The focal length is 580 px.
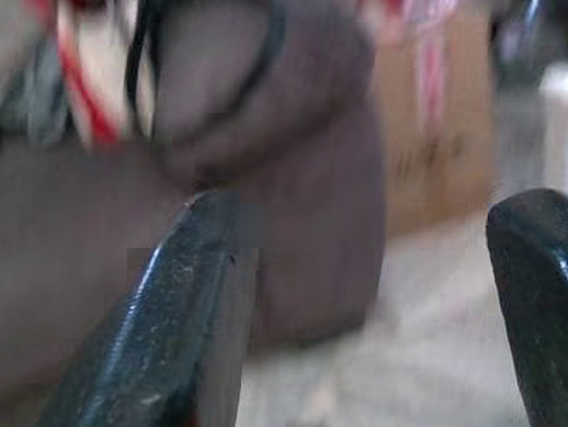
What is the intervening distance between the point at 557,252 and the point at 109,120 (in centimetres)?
65.2

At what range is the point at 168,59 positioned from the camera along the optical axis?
72.5 cm

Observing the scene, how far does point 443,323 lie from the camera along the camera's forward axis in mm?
954

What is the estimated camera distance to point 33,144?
825 mm

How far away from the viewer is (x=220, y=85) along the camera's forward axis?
2.036 feet

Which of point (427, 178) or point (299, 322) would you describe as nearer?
point (299, 322)

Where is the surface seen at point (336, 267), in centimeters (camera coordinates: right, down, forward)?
(7.8, 7.8, 83.9)

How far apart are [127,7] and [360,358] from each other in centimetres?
63.9

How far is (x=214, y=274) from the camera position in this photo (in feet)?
0.231

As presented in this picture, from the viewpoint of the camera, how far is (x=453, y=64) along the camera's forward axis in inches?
36.16

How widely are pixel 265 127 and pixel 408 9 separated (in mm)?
403

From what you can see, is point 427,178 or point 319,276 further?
point 427,178

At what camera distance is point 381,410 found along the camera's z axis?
876mm

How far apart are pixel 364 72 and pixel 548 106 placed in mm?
369

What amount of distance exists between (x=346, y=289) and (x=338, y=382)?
0.546ft

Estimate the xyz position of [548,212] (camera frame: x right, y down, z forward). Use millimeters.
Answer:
(40, 0, 83)

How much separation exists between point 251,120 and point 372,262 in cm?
33.5

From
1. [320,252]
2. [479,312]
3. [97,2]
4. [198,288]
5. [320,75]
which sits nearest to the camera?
[198,288]

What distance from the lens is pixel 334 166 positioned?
75.5 cm

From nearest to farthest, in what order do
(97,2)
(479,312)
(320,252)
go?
(97,2), (320,252), (479,312)

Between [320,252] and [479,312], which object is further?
[479,312]

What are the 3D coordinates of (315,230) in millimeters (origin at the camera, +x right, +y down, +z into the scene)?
(44, 23, 802)

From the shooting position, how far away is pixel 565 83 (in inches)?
31.53
